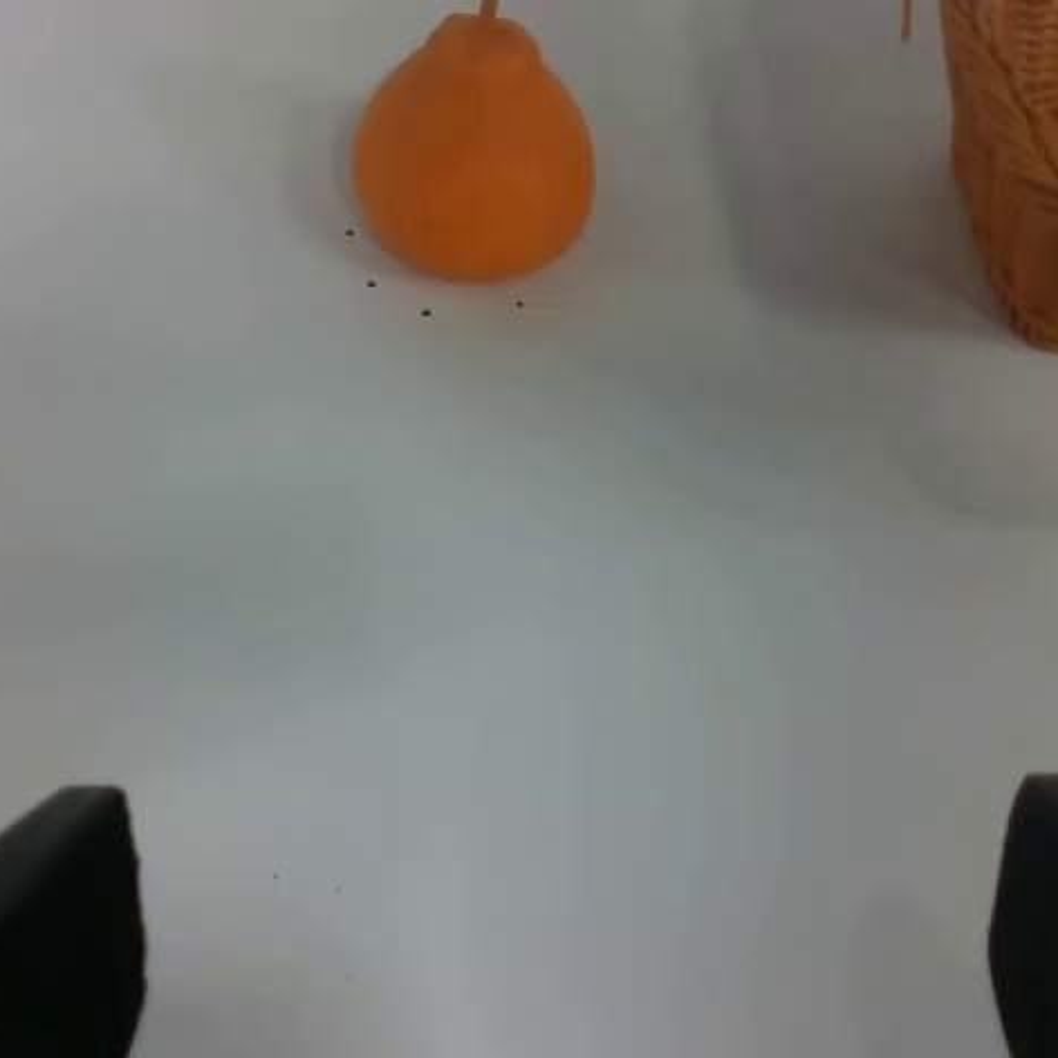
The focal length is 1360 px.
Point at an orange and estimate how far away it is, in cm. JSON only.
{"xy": [474, 158], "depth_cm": 43.5}
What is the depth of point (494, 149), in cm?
43.2
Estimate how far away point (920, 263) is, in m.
0.498
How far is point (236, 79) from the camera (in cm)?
55.1
